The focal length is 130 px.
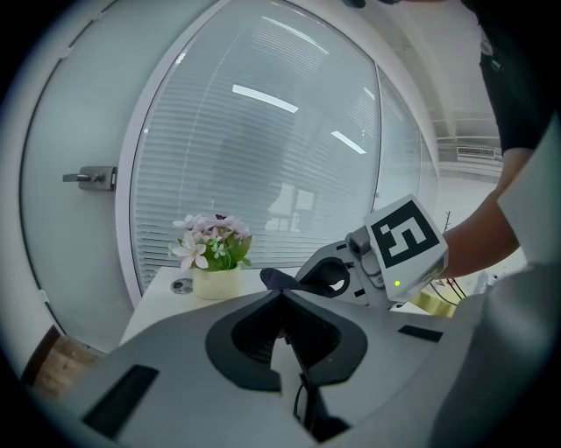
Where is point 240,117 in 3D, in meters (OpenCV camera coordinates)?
(-0.126, -0.344, 0.344)

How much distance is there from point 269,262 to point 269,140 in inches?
17.44

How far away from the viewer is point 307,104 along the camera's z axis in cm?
41.3

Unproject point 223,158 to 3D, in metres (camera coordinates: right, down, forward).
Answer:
(-0.170, -0.203, 0.359)

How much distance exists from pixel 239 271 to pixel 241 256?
0.04m

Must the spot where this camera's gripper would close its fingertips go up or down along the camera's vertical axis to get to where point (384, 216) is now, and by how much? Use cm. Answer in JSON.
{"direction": "up", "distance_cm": 6.3}

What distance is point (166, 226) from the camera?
1.087ft

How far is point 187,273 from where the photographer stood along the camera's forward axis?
0.33 metres

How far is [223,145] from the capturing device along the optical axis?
349 mm

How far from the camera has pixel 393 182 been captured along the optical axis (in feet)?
2.49

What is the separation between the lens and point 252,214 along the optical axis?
43.6 centimetres

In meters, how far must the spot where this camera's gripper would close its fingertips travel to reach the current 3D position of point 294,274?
0.39

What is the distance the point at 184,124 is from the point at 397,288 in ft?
1.81

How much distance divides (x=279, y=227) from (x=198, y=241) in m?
0.30

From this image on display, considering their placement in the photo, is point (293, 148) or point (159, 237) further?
point (293, 148)

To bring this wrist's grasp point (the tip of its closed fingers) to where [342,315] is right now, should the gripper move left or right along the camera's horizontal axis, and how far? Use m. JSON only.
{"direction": "right", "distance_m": 0.025}

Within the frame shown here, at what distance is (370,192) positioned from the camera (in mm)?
660

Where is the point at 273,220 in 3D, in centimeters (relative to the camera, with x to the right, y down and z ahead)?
(-2.6, -2.1, 46.9)

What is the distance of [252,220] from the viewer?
44.0 centimetres

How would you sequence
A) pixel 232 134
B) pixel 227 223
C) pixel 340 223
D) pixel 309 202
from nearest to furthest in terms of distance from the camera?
1. pixel 227 223
2. pixel 232 134
3. pixel 309 202
4. pixel 340 223

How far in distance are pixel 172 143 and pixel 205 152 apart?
0.348ft

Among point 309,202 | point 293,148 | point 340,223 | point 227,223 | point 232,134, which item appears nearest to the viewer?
point 227,223

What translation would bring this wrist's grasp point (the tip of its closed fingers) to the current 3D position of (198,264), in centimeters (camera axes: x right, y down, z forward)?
(-15.1, 1.5, 9.7)

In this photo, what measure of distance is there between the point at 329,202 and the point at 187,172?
53.6cm

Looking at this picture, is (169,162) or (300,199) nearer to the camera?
(169,162)

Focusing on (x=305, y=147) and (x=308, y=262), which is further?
(x=305, y=147)

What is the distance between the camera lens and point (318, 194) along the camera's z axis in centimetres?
52.3
